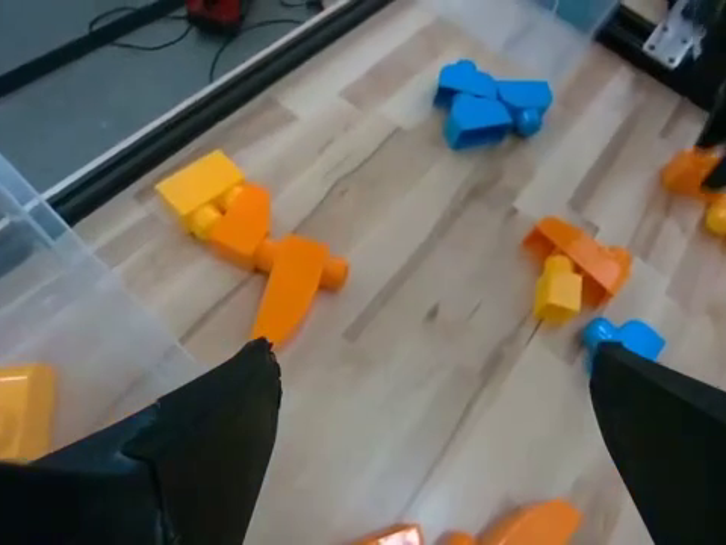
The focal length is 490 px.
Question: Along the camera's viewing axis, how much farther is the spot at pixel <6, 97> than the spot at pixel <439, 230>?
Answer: 1.015 m.

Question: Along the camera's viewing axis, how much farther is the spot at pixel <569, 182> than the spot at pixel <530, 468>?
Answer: 0.140 m.

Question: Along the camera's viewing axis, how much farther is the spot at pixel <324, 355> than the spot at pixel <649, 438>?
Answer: 0.318 m.

